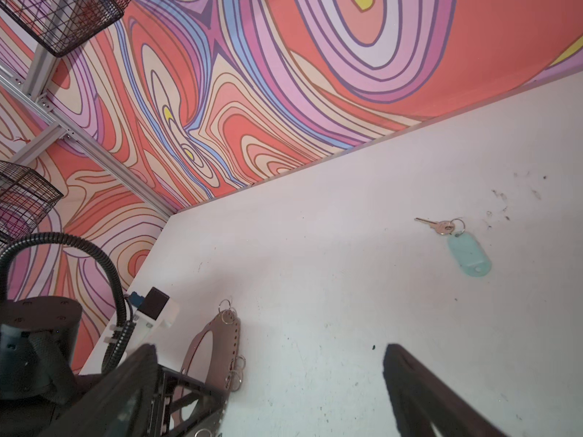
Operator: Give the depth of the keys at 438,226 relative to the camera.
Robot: roughly 30 centimeters
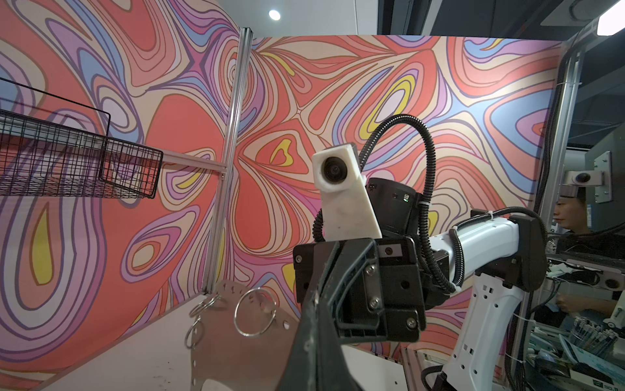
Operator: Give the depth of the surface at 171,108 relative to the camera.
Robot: roughly 63 centimeters
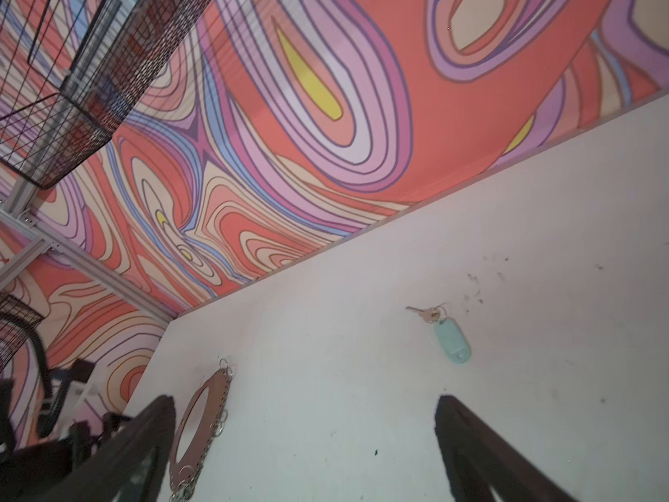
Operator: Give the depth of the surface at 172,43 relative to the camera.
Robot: roughly 37 centimeters
